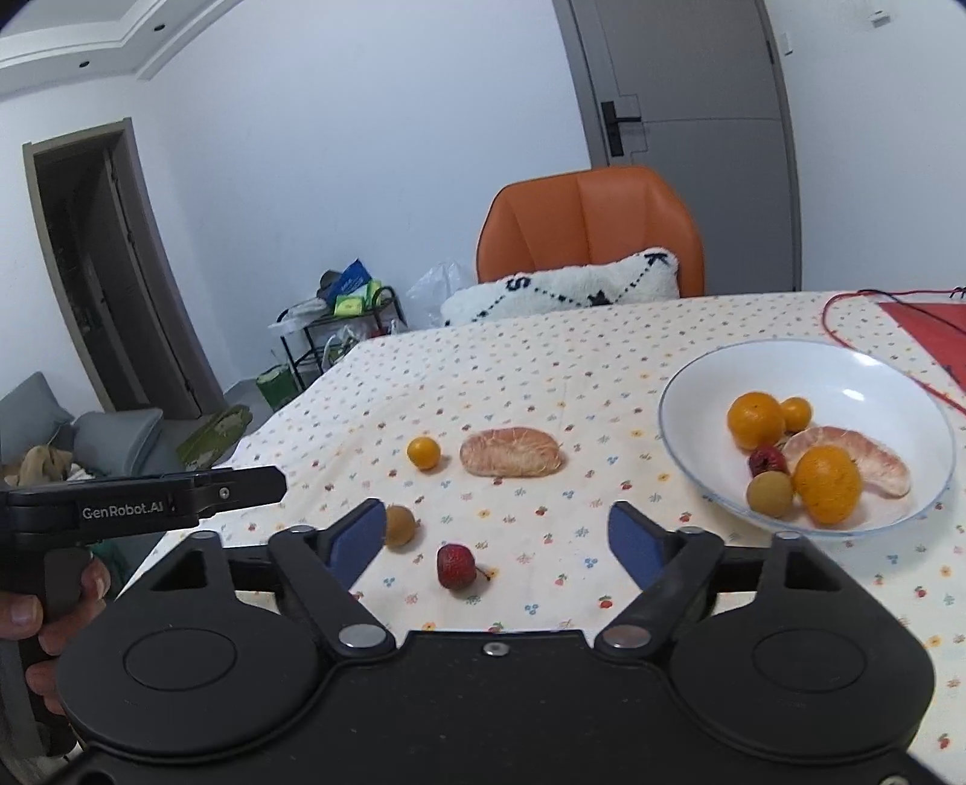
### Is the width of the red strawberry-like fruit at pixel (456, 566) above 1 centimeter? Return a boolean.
True

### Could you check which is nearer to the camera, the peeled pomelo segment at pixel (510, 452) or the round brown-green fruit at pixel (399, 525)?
The round brown-green fruit

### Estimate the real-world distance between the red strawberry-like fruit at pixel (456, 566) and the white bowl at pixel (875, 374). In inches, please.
About 12.6 inches

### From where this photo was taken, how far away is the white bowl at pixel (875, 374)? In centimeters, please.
About 24.5 centimeters

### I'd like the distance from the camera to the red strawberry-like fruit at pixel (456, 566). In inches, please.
About 8.8 inches

